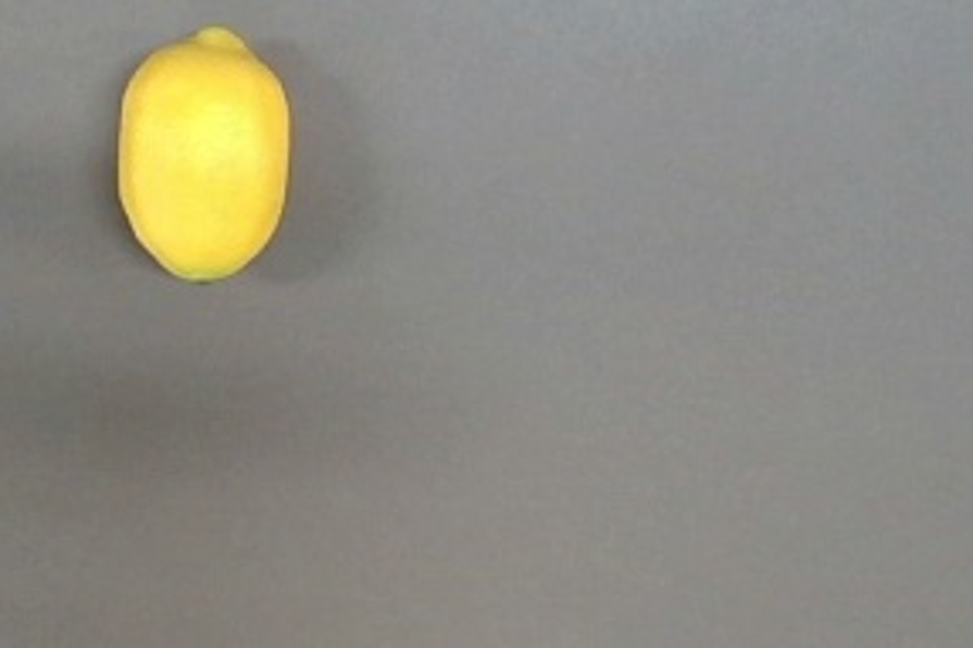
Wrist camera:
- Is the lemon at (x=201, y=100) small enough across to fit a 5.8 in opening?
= yes
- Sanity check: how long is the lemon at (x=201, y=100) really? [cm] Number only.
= 9.1
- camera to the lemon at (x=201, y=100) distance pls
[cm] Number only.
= 46.0
